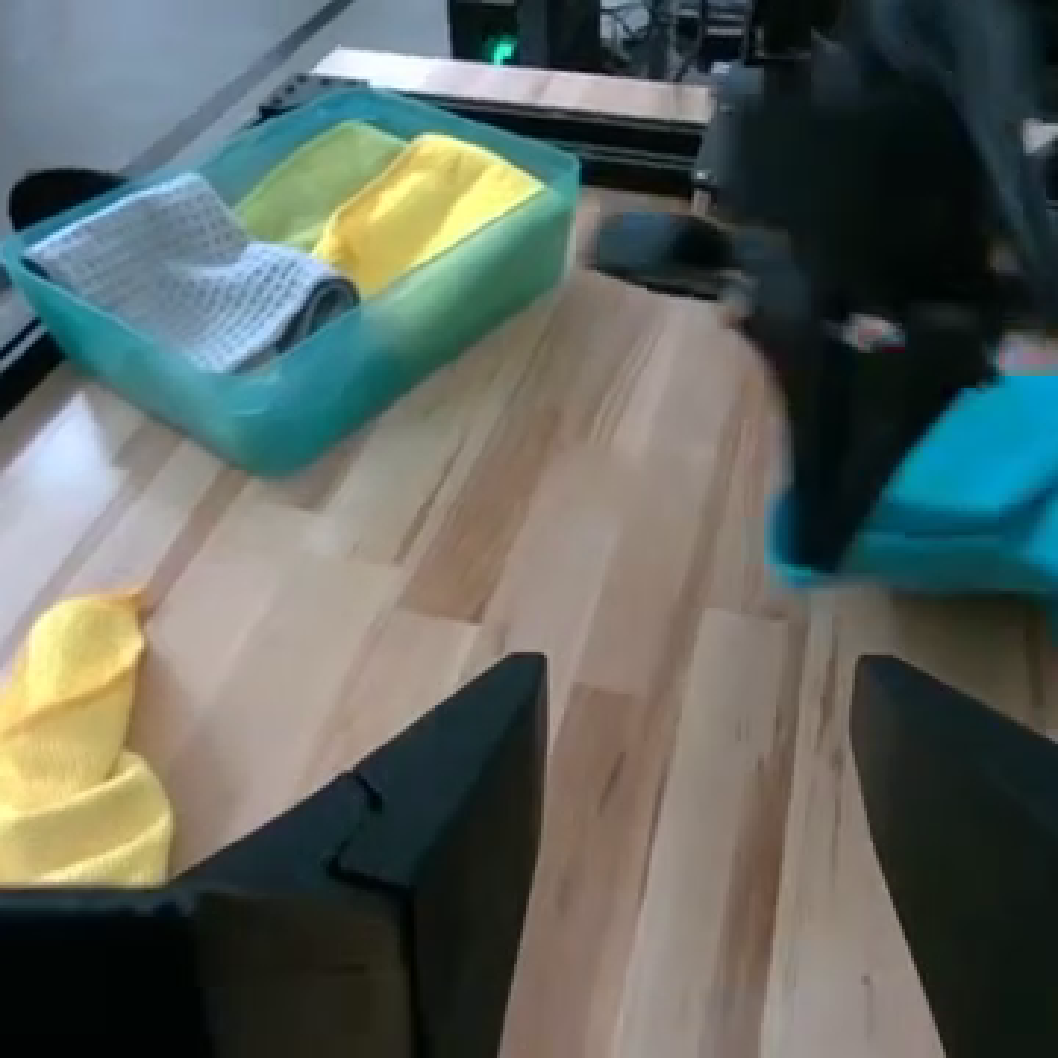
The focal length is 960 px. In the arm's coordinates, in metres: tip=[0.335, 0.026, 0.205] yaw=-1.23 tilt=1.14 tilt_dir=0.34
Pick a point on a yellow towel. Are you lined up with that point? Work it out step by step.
Yellow towel: at (19, 803)
Spot straight below the gripper: below the picture
Error right in the picture ≈ -0.214 m
Error up in the picture ≈ 0.098 m
Picture right, in the arm's axes = (cos(yaw), sin(yaw)) = (cos(-1.23), sin(-1.23)) = (0.334, -0.942)
Picture up, in the arm's axes = (-sin(yaw), cos(yaw)) = (0.942, 0.334)
Move = error right · picture right + error up · picture up = -0.214 · (0.334, -0.942) + 0.098 · (0.942, 0.334) = (0.021, 0.234) m
Goal = tip + move = (0.335, 0.026) + (0.021, 0.234) = (0.356, 0.260) m
Distance to move = √(0.021² + 0.234²) = 0.235 m
Lined up (within 0.02 m)? 0.235 ≥ 0.02, so no
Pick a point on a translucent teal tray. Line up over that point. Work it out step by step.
Translucent teal tray: at (265, 412)
Spot straight below the gripper: below the picture
Error right in the picture ≈ -0.172 m
Error up in the picture ≈ 0.277 m
Picture right, in the arm's axes = (cos(yaw), sin(yaw)) = (cos(-1.23), sin(-1.23)) = (0.334, -0.942)
Picture up, in the arm's axes = (-sin(yaw), cos(yaw)) = (0.942, 0.334)
Move = error right · picture right + error up · picture up = -0.172 · (0.334, -0.942) + 0.277 · (0.942, 0.334) = (0.203, 0.255) m
Goal = tip + move = (0.335, 0.026) + (0.203, 0.255) = (0.538, 0.281) m
Distance to move = √(0.203² + 0.255²) = 0.326 m
Lined up before the move (within 0.02 m)? 0.326 ≥ 0.02, so no
